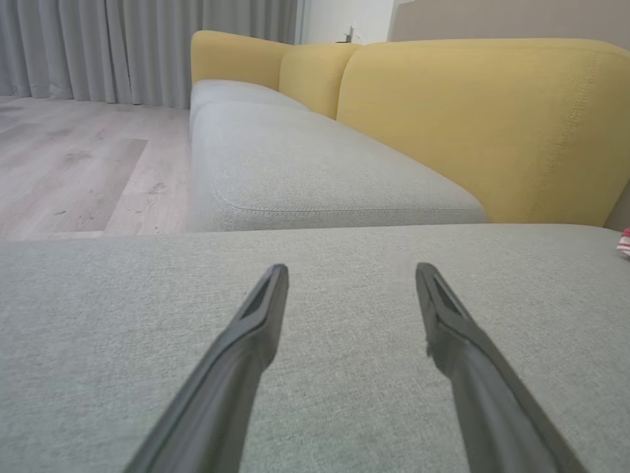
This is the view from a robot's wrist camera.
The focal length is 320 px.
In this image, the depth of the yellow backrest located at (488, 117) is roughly 69.0 cm.
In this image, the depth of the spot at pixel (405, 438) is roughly 13.5 cm.
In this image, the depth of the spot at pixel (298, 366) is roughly 16.8 cm.
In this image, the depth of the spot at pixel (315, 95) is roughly 172.7 cm.
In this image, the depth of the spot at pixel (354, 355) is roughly 17.5 cm.
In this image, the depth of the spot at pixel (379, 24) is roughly 172.7 cm.
